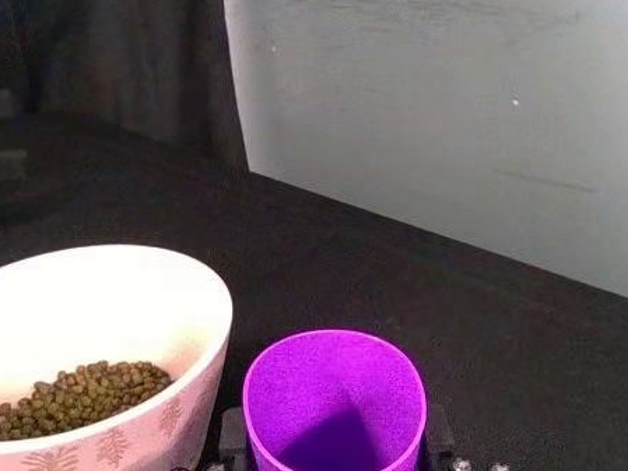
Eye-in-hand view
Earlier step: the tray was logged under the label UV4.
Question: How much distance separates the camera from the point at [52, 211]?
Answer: Approximately 50.1 cm

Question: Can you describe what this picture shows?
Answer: A pale bowl with a leafy pattern holds small green beans beside a purple cup held at the bottom of the view, on a black cloth with a grey panel behind.

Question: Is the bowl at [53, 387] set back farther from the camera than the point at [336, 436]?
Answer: Yes

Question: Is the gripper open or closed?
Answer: Closed around the purple cup

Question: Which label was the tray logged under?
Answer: The tray was logged under the label UV4.

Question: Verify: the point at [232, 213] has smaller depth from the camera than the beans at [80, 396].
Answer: No

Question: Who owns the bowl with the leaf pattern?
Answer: I can't tell from the photo who owns the bowl.

